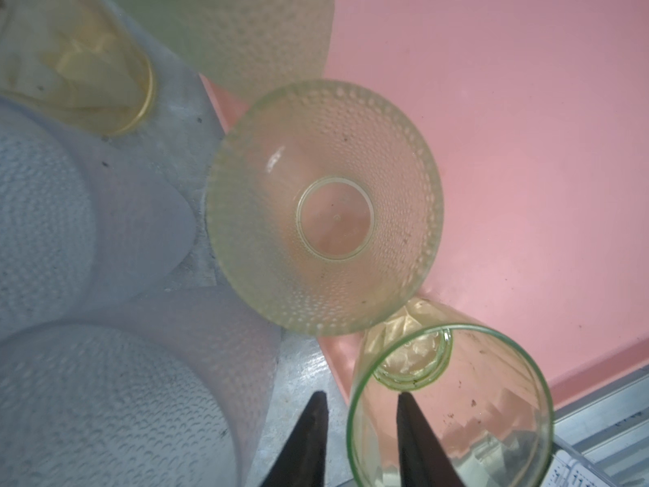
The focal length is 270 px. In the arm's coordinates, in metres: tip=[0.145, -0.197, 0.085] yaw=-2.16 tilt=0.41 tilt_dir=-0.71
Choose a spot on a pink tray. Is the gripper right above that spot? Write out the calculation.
Pink tray: at (596, 252)
Where the gripper would land: (362, 407)
Error right in the picture ≈ 0.155 m
Error up in the picture ≈ 0.043 m
Picture right, in the arm's axes = (cos(yaw), sin(yaw)) = (cos(-2.16), sin(-2.16)) = (-0.556, -0.831)
Picture up, in the arm's axes = (-sin(yaw), cos(yaw)) = (0.831, -0.556)
Move = error right * picture right + error up * picture up = 0.155 * (-0.556, -0.831) + 0.043 * (0.831, -0.556) = (-0.050, -0.153) m
New position = tip + move = (0.145, -0.197) + (-0.050, -0.153) = (0.095, -0.350) m
Length of the move = sqrt((-0.050)^2 + (-0.153)^2) = 0.161 m
Lined up (within 0.02 m)? 0.161 >= 0.02, so no
